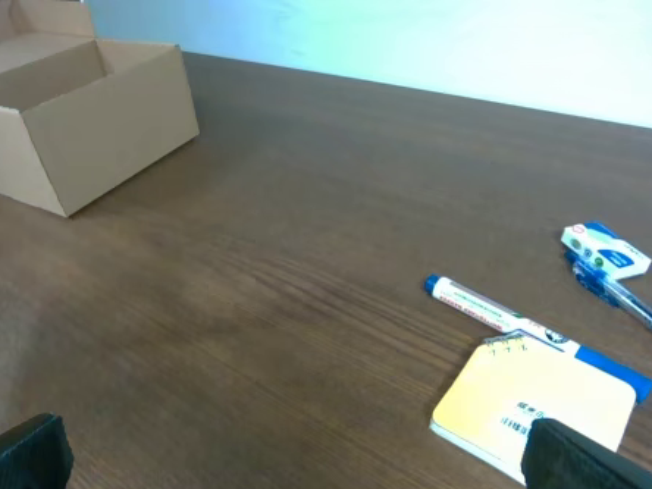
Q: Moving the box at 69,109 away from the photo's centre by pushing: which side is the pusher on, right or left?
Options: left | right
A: right
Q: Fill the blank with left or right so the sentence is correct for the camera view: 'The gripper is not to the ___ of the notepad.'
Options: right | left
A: right
